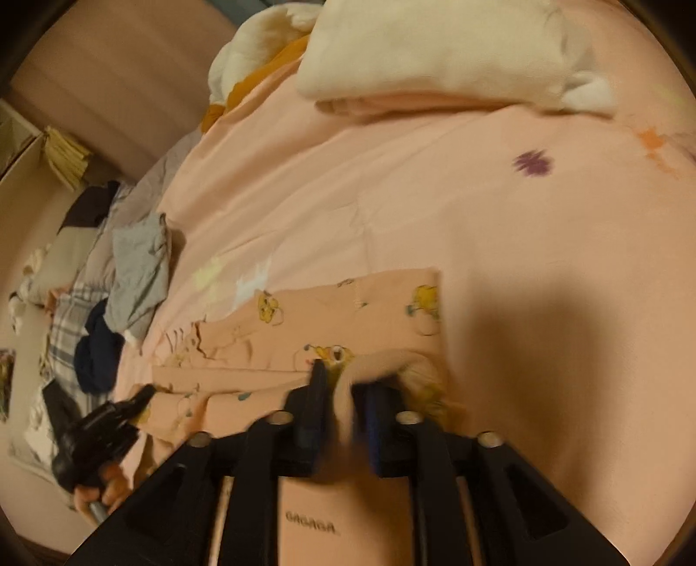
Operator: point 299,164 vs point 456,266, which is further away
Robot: Point 299,164 is the more distant one.
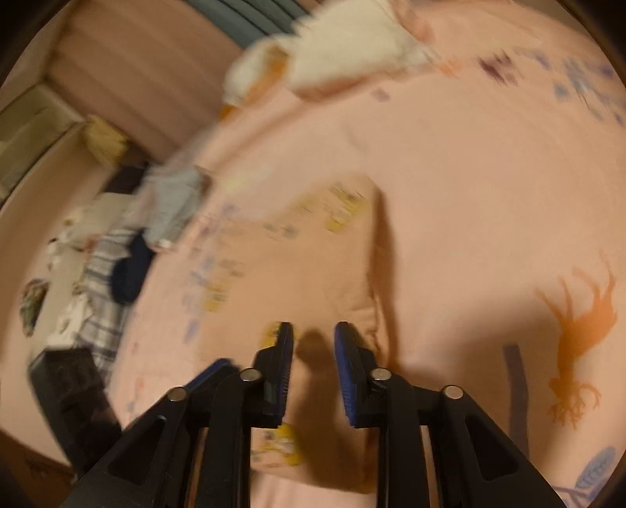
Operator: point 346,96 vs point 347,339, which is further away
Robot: Point 346,96 is the more distant one.
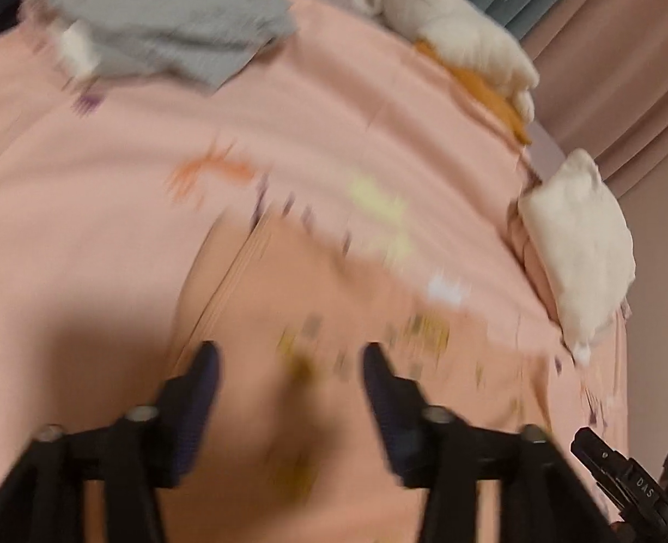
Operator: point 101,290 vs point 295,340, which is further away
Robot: Point 295,340 is the more distant one.
